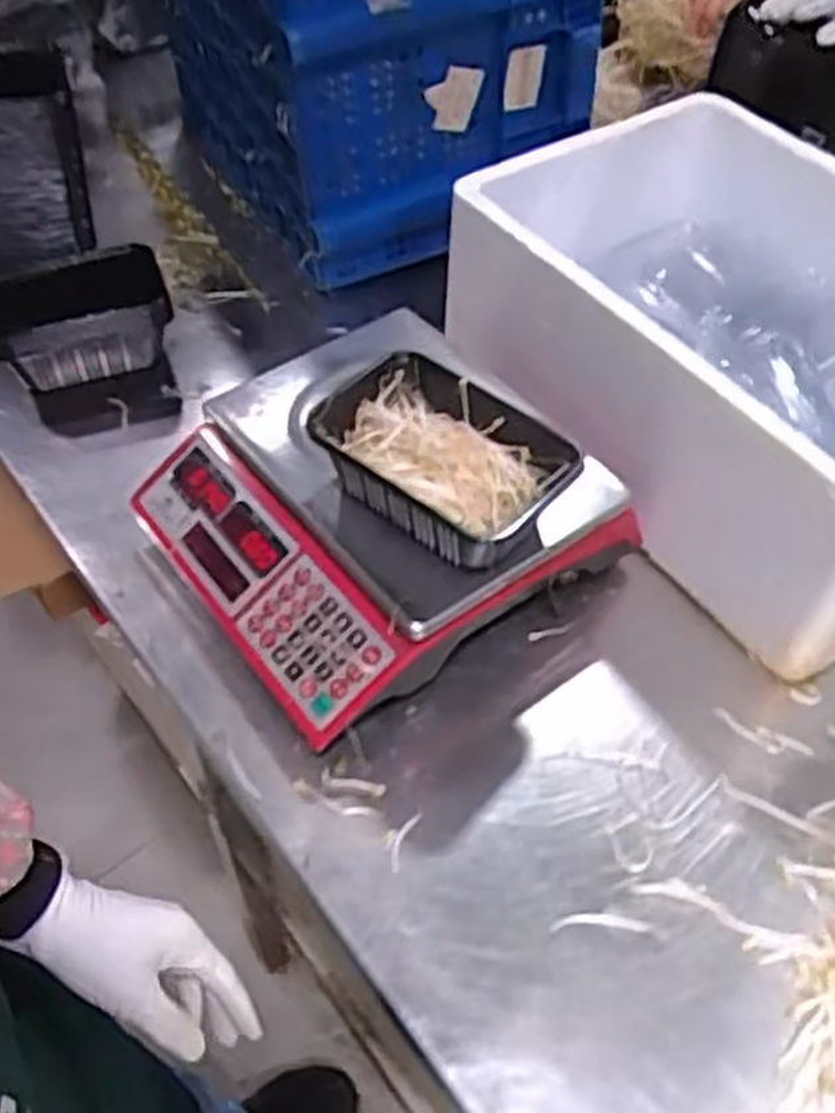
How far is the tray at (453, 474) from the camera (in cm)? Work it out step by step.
Edge pixels: (339, 387), (535, 522)
Actual size ≈ 17.6 cm
Size in the image = √((535 - 339)² + (522 - 387)²) = 238 px
Focal length ≈ 950 px
Distance = focal length · actual size / size in the image = 950 · 17.6 / 238 = 70.3 cm
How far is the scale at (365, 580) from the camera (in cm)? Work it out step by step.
Edge pixels: (261, 684), (604, 464)
Actual size ≈ 33.6 cm
Size in the image = √((604 - 261)² + (684 - 464)²) = 407 px
Distance = focal length · actual size / size in the image = 950 · 33.6 / 407 = 78.4 cm
